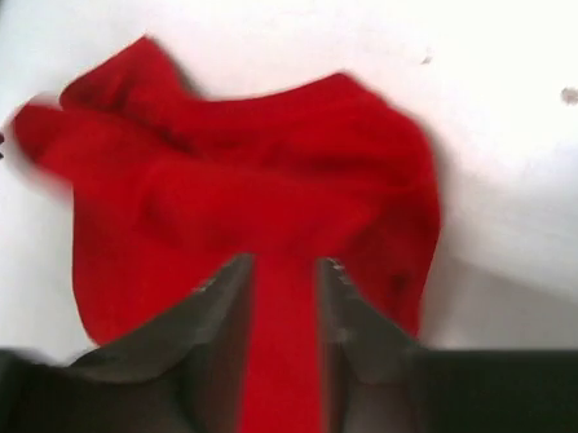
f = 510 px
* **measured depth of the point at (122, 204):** 11.0 in
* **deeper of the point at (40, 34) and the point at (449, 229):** The point at (40, 34)
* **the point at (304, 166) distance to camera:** 9.1 in
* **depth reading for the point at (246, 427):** 10.0 in
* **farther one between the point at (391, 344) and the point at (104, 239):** The point at (104, 239)
